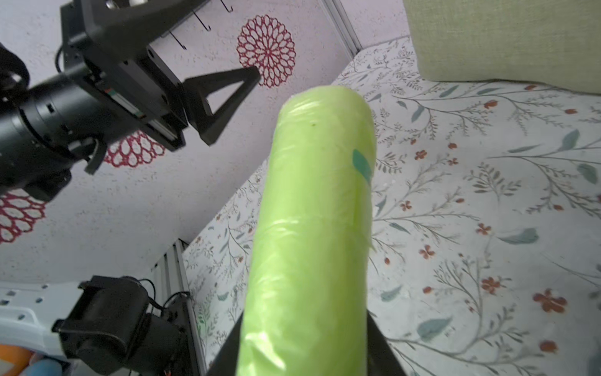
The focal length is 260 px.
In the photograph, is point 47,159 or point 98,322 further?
point 98,322

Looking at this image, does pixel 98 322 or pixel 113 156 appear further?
pixel 113 156

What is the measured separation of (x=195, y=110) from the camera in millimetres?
229

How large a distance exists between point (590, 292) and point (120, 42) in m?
0.340

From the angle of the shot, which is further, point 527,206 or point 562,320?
point 527,206

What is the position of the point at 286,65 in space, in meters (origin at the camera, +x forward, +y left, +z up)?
(0.716, 0.041, 0.330)

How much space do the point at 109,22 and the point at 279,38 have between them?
2.079ft

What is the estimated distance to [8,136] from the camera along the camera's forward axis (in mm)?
171

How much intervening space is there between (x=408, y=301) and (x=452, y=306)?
37mm

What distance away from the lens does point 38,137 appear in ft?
0.581

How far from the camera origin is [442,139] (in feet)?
1.134

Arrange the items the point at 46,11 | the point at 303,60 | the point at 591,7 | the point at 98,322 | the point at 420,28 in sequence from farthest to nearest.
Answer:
the point at 303,60
the point at 46,11
the point at 420,28
the point at 98,322
the point at 591,7

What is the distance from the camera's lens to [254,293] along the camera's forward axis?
70 millimetres

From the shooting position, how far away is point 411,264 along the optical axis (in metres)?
0.270

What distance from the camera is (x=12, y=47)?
1.492 feet

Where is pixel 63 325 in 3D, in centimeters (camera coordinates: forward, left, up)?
(28.8, 25.3, -13.6)

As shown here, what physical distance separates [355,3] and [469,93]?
47.6 cm

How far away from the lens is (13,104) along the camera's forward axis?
0.556 feet

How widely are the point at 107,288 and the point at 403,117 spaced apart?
48.2 cm

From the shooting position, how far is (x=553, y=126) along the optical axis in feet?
0.865

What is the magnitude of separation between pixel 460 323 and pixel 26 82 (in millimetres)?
366

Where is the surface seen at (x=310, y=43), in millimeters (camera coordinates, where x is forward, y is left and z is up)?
(734, -30, 401)

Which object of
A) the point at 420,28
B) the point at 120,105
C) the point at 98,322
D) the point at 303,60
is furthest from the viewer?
the point at 303,60
